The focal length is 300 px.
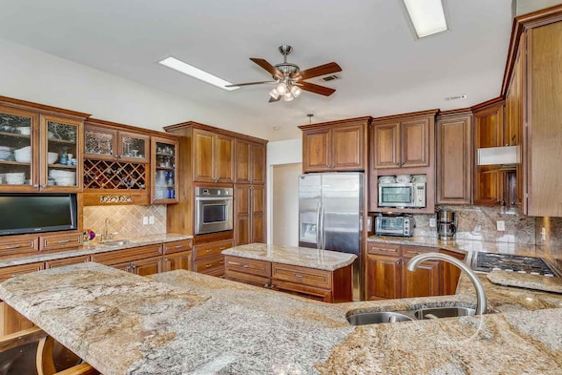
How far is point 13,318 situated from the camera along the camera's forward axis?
97.8 inches

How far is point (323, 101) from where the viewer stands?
15.4ft

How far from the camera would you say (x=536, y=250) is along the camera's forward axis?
308 cm

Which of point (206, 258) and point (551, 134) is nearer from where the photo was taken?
point (551, 134)

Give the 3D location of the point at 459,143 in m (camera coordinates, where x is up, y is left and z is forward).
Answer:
(0.55, -2.26, 3.78)

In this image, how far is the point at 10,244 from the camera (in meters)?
2.64

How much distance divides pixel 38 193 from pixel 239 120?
11.3 ft

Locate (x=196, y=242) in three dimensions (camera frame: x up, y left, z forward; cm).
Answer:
(-78, 120, 418)

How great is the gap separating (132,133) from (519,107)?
3.86 metres

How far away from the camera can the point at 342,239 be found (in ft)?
13.4

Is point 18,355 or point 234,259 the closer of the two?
point 18,355

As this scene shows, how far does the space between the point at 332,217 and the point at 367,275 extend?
35.0 inches

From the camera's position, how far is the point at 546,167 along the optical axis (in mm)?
1563

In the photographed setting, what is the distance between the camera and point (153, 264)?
3.63 m

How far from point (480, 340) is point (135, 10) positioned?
9.85 ft

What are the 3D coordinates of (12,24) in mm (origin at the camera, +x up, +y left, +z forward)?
(1447, 2380, 2639)

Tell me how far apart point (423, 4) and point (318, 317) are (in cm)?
244

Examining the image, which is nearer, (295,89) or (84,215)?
(295,89)

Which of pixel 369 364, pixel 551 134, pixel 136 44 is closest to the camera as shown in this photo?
pixel 369 364

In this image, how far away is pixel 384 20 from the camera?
2522mm

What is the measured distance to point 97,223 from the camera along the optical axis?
361cm

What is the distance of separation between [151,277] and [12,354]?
78 cm

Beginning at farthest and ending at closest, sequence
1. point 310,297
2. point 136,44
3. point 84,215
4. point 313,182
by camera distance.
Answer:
1. point 313,182
2. point 84,215
3. point 136,44
4. point 310,297
